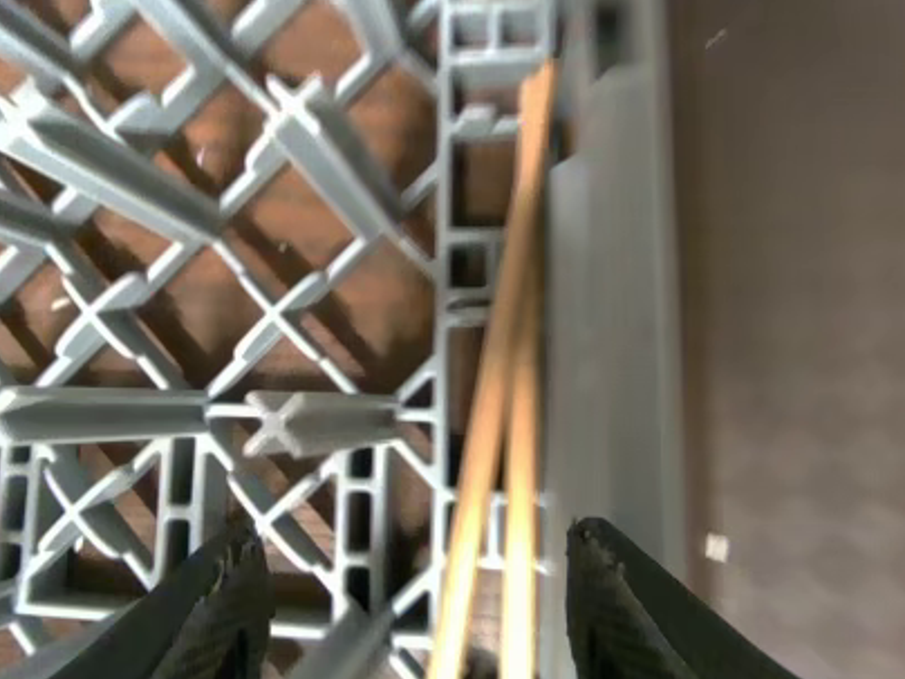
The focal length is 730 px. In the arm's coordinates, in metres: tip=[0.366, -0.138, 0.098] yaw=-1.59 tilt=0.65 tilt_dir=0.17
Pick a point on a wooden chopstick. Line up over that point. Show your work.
Wooden chopstick: pixel (523, 231)
Where the gripper would land: (447, 505)
Gap right in the picture ≈ 0.019 m
Gap up in the picture ≈ 0.064 m
Picture right, in the arm's axes = (cos(yaw), sin(yaw)) = (cos(-1.59), sin(-1.59)) = (-0.019, -1.000)
Picture up, in the arm's axes = (-sin(yaw), cos(yaw)) = (1.000, -0.019)
Move = gap right × picture right + gap up × picture up = 0.019 × (-0.019, -1.000) + 0.064 × (1.000, -0.019) = (0.064, -0.020) m
Goal = tip + move = (0.366, -0.138) + (0.064, -0.020) = (0.430, -0.158) m
Distance to move = √(0.064² + (-0.020)²) = 0.067 m
Lined up before the move (within 0.02 m)? 0.067 ≥ 0.02, so no
